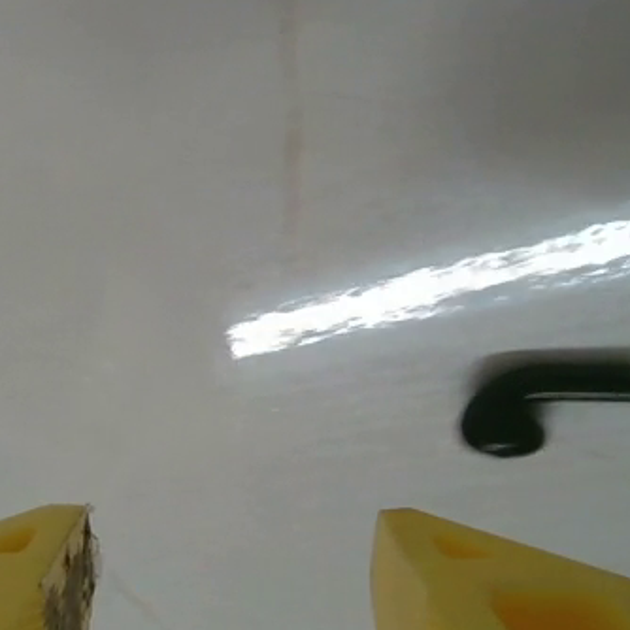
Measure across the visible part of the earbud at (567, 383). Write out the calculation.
True size ≈ 3.3 cm
Endpoints: (463, 436), (628, 354)
Size in the image = √((628 - 463)² + (436 - 354)²) = 184 px
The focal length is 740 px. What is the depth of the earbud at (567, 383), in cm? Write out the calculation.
Distance from the camera = focal length × true size / size in the image = 740 × 3.3 / 184 = 13.3 cm
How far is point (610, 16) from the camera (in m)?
0.100
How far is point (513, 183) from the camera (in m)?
0.117
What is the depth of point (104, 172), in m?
0.147
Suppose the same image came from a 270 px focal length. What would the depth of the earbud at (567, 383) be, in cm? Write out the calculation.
Distance from the camera = focal length × true size / size in the image = 270 × 3.3 / 184 = 4.8 cm
